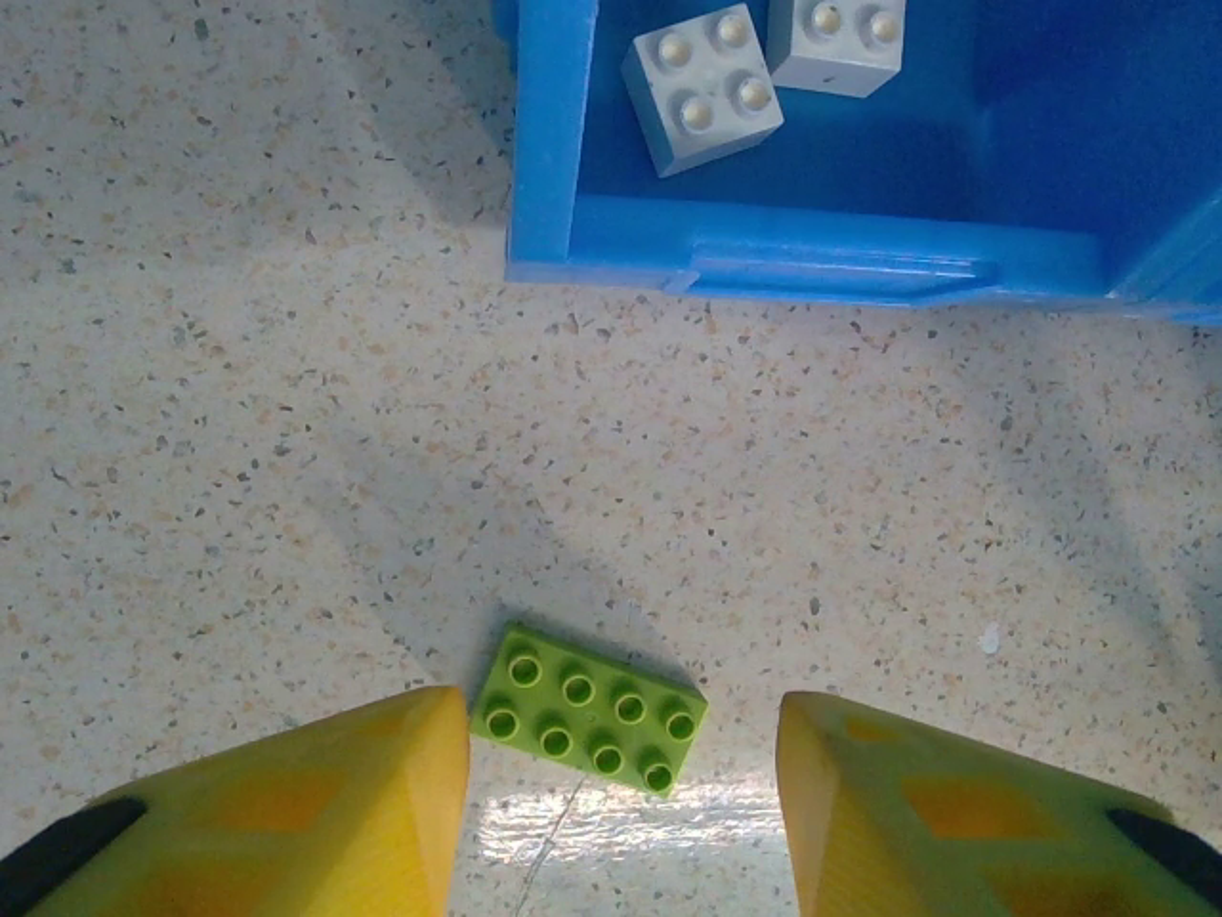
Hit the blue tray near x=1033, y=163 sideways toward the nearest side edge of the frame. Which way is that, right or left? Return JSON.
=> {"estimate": "right"}
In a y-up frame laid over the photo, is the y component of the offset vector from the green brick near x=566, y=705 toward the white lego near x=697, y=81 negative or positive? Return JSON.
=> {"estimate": "positive"}
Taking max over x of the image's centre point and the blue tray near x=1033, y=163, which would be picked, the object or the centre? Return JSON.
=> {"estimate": "the object"}
